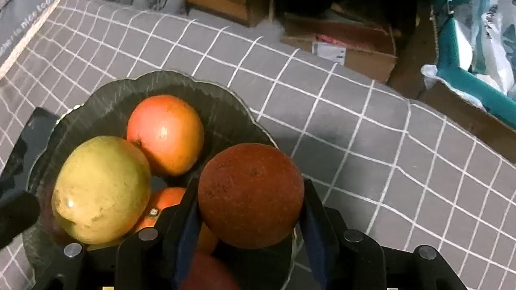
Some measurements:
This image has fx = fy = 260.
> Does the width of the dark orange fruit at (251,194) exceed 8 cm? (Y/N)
N
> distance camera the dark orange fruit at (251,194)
approx. 3.5 in
